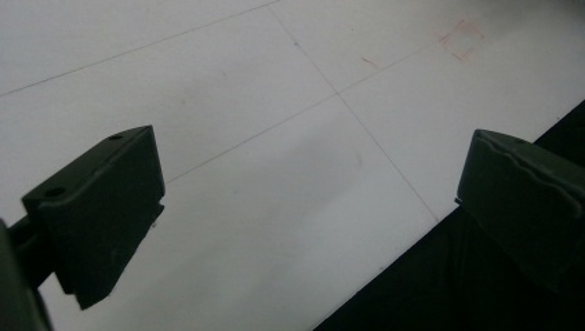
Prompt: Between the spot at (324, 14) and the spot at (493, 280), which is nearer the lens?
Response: spot at (493, 280)

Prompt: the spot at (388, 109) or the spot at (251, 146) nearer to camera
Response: spot at (251, 146)

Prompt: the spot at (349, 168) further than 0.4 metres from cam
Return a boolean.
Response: false

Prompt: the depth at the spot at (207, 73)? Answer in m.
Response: 0.198

